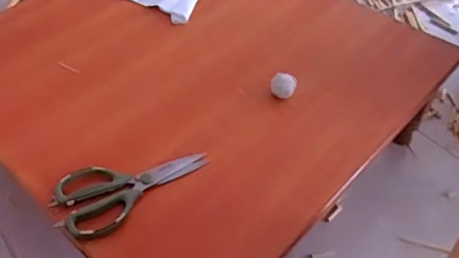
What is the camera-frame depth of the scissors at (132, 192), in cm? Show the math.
Edge pixels: (69, 234), (204, 157)
Real span across the line of sight ≈ 21.1 cm
Span in the image = √((204 − 69)² + (234 − 157)²) = 155 px
Focal length ≈ 500 px
Distance from the camera = focal length × real span / span in the image = 500 × 21.1 / 155 = 68.1 cm
